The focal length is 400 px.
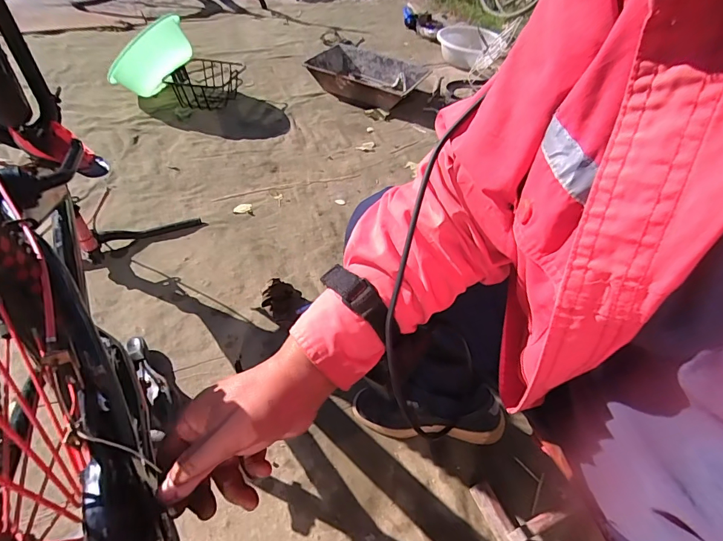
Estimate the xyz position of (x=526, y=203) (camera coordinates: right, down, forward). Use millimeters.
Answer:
(99, -40, 243)

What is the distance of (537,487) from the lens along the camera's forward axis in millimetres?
709

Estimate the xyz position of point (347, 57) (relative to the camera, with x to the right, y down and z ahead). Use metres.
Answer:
(-0.059, -0.922, 1.742)

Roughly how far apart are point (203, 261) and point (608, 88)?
38.49 inches

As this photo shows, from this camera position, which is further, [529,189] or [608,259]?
[529,189]

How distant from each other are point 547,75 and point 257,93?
1766 millimetres

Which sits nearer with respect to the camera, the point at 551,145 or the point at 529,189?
the point at 551,145

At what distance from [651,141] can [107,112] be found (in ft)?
6.107

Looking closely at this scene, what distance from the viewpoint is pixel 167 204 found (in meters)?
1.195

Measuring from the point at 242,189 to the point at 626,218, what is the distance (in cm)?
121.3

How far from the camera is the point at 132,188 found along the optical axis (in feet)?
4.059

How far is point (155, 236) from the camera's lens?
1.091m

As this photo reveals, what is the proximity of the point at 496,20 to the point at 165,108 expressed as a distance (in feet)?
6.098

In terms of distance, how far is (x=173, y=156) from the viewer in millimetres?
1388

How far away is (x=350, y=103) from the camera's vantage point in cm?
173.4

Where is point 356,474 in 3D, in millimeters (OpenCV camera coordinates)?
(-9, 351, 695)

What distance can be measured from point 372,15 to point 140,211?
182.7 cm

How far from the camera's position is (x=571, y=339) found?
0.205 meters

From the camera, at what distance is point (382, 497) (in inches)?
26.74

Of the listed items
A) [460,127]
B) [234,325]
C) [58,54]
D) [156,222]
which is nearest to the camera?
[460,127]

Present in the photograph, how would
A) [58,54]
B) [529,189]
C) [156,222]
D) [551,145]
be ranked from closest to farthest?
[551,145] < [529,189] < [156,222] < [58,54]

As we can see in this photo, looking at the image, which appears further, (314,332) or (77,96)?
(77,96)

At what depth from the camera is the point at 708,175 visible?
0.147 meters
